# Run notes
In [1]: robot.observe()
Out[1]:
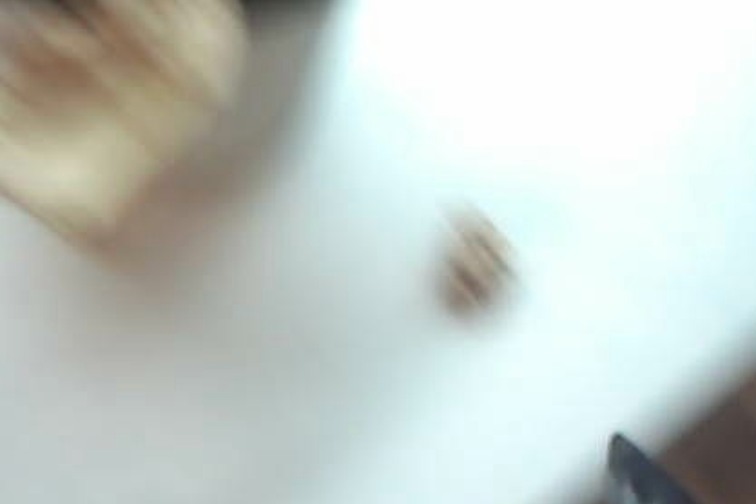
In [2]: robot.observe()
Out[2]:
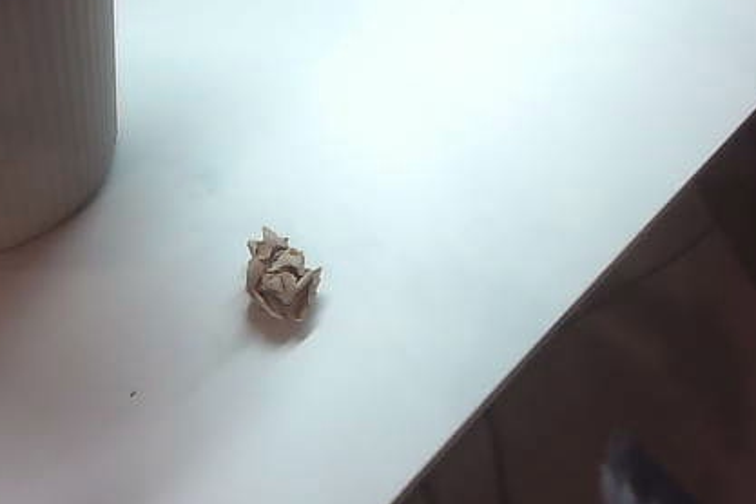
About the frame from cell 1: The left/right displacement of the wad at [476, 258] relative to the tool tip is 7.0 cm right.
